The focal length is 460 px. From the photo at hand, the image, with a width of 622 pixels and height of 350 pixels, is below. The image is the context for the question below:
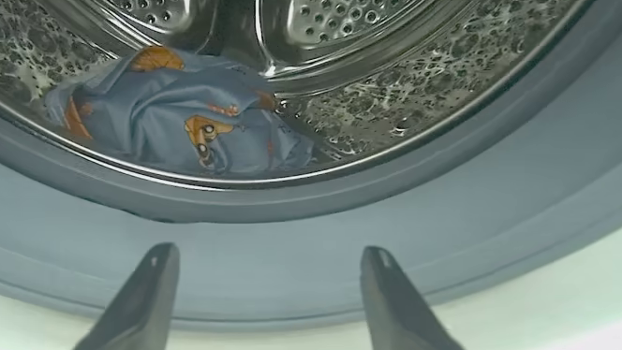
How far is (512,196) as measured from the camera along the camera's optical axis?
175 mm

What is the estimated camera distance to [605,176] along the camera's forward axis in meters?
0.148

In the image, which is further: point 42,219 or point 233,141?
point 233,141

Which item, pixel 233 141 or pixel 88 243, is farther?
pixel 233 141

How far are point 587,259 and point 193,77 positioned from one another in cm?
25.6

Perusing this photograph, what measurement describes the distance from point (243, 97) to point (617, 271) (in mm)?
222

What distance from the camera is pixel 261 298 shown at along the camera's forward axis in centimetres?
20.6

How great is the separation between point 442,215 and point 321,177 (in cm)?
8.1

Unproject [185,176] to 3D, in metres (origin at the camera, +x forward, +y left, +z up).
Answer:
(0.267, 0.074, -0.001)

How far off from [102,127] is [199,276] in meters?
0.136

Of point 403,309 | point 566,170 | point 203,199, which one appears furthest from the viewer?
point 203,199

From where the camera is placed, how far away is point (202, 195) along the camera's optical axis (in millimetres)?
256

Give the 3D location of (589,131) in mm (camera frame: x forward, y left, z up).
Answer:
(159, -93, 14)

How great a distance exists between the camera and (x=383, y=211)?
22.1cm

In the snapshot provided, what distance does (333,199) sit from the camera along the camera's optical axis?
24.2 cm

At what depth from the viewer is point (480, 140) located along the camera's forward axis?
0.676 feet

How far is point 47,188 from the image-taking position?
0.219m
